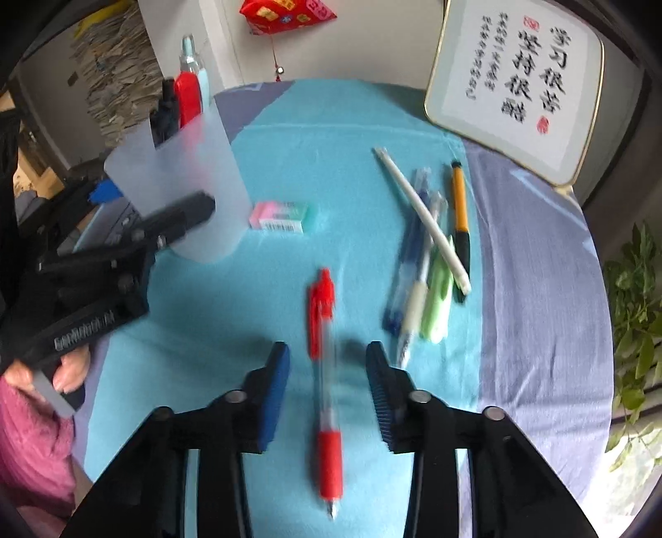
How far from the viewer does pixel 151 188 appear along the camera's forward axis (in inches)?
3.92

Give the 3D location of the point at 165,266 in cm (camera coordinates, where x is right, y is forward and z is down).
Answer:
(-12.8, 17.0, -1.3)

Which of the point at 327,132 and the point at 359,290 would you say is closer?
the point at 359,290

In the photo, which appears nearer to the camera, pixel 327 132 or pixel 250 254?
pixel 250 254

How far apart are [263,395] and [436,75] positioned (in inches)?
12.72

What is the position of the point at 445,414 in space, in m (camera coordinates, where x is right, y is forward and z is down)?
(0.038, 0.069, 0.043)

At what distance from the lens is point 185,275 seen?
0.164 metres

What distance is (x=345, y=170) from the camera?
0.200 metres

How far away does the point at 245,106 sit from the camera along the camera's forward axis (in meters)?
0.298

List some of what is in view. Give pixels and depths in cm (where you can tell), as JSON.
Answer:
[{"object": "red-capped clear-barrelled click pen", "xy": [325, 368]}, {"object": "counter", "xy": [352, 124], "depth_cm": 23.8}]

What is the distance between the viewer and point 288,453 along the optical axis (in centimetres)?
10.8

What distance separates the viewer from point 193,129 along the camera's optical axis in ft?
0.306

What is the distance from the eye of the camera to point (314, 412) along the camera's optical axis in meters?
0.118

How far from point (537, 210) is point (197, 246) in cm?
28.1

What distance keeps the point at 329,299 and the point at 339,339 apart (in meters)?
0.023

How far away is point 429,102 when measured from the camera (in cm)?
21.7

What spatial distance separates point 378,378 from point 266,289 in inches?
3.52
